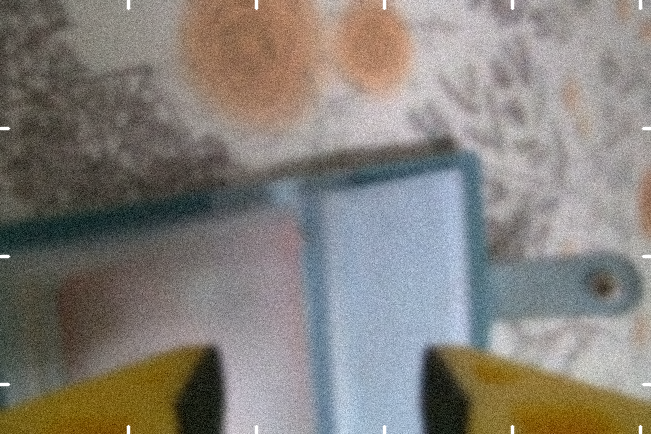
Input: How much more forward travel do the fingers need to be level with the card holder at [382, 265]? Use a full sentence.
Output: The forward offset of the card holder at [382, 265] from the gripper's fingertips along the gripper's pointing direction is 6.0 cm.
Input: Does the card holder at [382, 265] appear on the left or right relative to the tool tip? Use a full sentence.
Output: The card holder at [382, 265] is positioned to the gripper's right.
